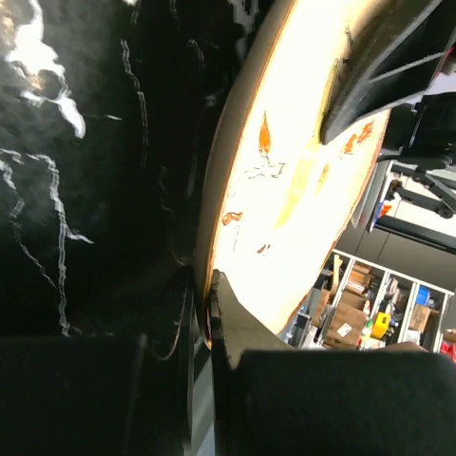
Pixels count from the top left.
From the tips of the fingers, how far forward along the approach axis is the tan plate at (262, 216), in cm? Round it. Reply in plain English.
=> To be level with the tan plate at (262, 216), the gripper must still advance 4 centimeters.
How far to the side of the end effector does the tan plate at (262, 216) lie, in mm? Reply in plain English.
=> For the fingers to line up with the tan plate at (262, 216), the hand should shift 28 millimeters to the right.
